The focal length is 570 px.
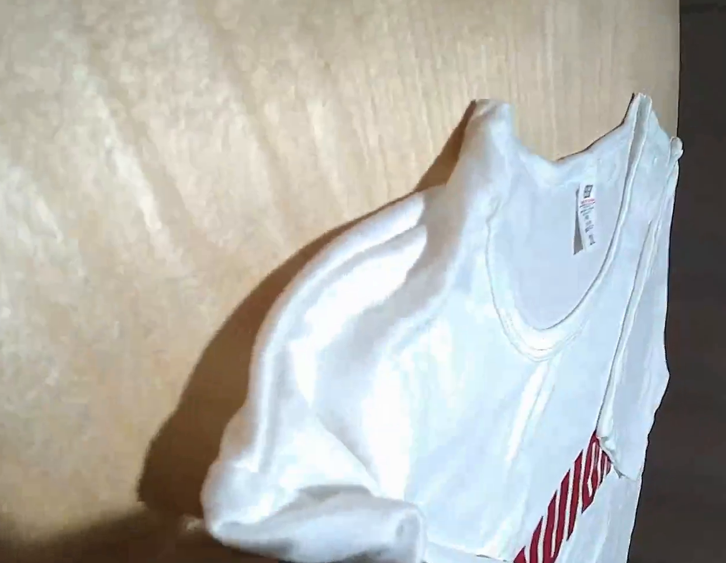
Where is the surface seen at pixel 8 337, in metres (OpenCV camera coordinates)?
(-0.046, 0.006, 0.071)

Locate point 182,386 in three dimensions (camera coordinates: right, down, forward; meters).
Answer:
(-0.031, 0.017, 0.094)

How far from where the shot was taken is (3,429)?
2.76 inches

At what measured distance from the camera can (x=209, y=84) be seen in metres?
0.095

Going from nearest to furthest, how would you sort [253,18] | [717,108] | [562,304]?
[253,18], [562,304], [717,108]

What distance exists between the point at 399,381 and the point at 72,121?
0.292 feet

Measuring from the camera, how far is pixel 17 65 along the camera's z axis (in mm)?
70

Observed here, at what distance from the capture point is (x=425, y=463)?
0.520 feet

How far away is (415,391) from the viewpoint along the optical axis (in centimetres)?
14.5

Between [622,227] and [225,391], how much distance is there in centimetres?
27.9

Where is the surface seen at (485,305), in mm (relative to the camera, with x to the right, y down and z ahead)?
(39, 6, 181)

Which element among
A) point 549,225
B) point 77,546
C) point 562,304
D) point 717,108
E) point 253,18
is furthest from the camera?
point 717,108

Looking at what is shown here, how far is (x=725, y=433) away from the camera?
956 millimetres

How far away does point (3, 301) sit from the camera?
0.070 metres

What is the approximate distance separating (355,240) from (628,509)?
51.4 cm

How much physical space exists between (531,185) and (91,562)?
176 millimetres

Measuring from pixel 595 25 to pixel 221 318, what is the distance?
235mm

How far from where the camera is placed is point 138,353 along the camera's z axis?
0.087m

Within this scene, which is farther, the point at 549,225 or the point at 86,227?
the point at 549,225

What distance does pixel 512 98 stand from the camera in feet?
0.623

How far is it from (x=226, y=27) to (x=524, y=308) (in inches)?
5.89

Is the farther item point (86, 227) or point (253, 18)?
point (253, 18)

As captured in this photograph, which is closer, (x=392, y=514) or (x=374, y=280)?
(x=392, y=514)
